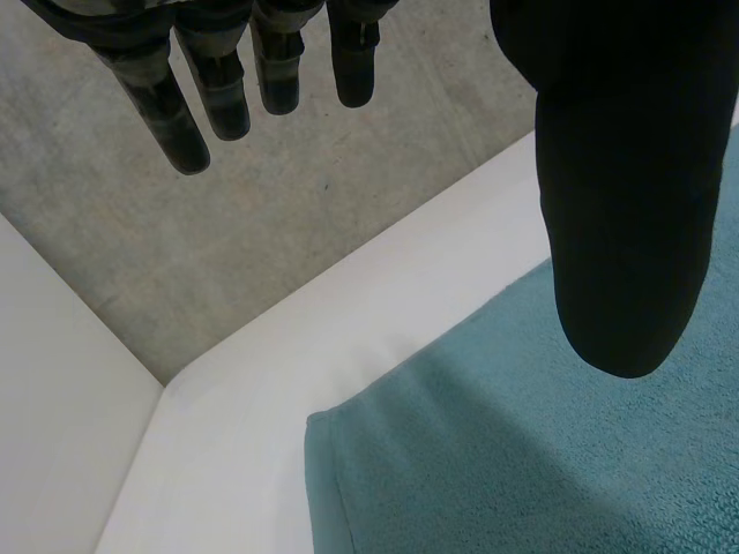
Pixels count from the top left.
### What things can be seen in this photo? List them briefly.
Black robot fingers, teal towel, white surface, grey floor

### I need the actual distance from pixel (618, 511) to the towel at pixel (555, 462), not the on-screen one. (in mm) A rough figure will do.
33

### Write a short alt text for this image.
Robot hand above a teal cloth on a white surface

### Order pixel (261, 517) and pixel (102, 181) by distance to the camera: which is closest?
pixel (261, 517)

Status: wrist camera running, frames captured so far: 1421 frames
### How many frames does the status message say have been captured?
The status message says 1421 frames have been captured.

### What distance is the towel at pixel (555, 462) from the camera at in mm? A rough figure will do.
195

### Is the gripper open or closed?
The gripper is open, with its thumb held apart from the other fingers.

